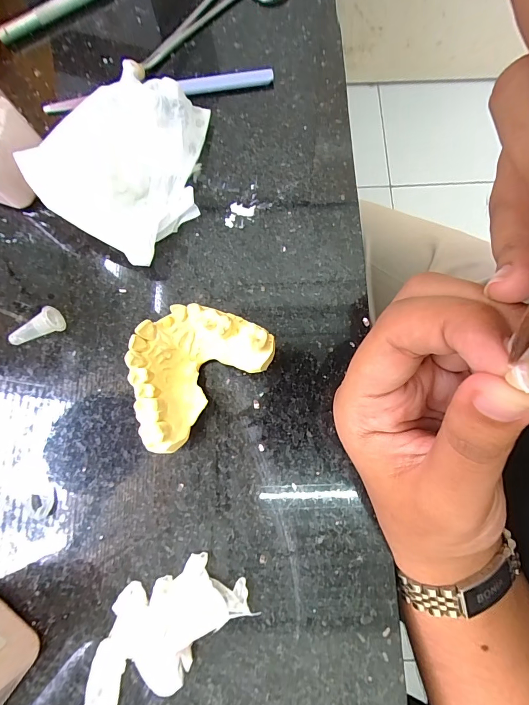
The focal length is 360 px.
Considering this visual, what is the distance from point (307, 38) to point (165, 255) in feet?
0.569

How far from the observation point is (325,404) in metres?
0.176

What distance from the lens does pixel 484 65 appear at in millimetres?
1110

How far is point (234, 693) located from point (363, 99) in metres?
1.475

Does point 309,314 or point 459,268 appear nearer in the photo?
point 309,314

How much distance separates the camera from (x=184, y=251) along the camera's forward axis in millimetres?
199

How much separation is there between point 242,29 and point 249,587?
0.321 metres

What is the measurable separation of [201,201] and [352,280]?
0.318 feet

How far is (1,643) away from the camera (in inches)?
5.72

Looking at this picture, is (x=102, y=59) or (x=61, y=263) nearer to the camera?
(x=61, y=263)

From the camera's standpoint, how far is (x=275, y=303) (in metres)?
0.189

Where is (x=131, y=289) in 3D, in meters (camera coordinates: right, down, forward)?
(-0.071, -0.034, 0.195)

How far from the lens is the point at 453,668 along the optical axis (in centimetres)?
15.4

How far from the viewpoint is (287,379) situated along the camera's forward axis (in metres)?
0.180

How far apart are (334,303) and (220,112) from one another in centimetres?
13.9

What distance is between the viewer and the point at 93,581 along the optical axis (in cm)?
16.5

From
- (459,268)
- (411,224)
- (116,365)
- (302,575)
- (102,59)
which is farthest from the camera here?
(411,224)

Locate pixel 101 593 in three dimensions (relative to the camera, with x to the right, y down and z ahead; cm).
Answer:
(-7.1, 10.5, 16.4)

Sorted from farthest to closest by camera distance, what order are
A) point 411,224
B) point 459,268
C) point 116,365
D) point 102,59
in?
point 411,224
point 459,268
point 102,59
point 116,365

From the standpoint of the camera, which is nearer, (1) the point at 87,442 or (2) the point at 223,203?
(1) the point at 87,442

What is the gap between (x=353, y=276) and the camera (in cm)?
19.0

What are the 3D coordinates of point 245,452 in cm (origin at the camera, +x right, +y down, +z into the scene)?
(-0.8, 4.8, 17.4)

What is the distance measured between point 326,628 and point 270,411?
0.309 ft
